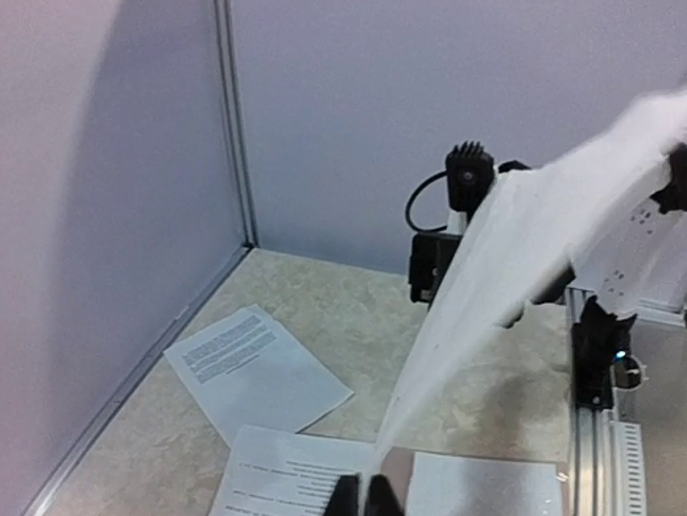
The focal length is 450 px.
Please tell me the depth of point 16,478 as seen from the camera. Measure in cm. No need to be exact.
49
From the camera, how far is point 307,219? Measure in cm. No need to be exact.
102
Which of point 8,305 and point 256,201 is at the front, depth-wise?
point 8,305
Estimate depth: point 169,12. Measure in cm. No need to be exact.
67
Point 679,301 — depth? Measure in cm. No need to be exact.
80
